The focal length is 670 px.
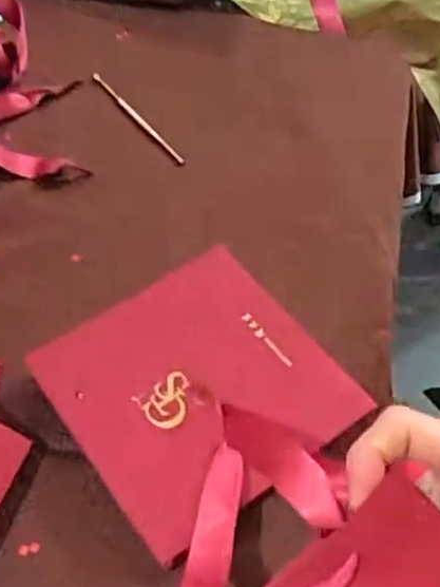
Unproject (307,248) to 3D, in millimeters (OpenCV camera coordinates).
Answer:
(58, -30, 446)

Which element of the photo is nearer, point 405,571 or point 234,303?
point 405,571

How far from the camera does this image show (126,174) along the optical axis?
18.54 inches

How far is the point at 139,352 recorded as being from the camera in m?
0.379

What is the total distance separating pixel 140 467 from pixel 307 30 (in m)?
0.396

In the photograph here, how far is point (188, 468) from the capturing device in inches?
13.53

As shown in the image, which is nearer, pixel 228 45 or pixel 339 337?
pixel 339 337

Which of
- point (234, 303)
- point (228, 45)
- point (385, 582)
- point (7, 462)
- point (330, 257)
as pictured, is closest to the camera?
point (385, 582)

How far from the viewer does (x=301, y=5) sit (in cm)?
56.7

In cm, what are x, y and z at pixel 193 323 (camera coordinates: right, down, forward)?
(-1.5, 1.8, 38.9)

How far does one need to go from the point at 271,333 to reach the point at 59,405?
0.413ft

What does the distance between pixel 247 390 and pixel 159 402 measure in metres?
0.048

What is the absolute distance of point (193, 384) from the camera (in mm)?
367

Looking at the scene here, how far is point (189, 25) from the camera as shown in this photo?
22.58 inches

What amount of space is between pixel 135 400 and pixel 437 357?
67.7 cm

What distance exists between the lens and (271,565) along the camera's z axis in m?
0.320

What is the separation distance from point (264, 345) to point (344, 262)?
0.307 ft

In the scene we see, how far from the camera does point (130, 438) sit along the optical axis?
35.1 centimetres

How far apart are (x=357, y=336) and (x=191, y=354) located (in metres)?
0.110

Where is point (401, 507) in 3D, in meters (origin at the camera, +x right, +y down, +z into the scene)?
(0.069, 0.082, 0.254)

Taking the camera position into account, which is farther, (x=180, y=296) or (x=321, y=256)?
(x=321, y=256)

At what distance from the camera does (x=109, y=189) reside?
1.535ft

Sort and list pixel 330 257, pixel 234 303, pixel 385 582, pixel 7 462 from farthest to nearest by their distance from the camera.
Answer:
pixel 330 257, pixel 234 303, pixel 7 462, pixel 385 582
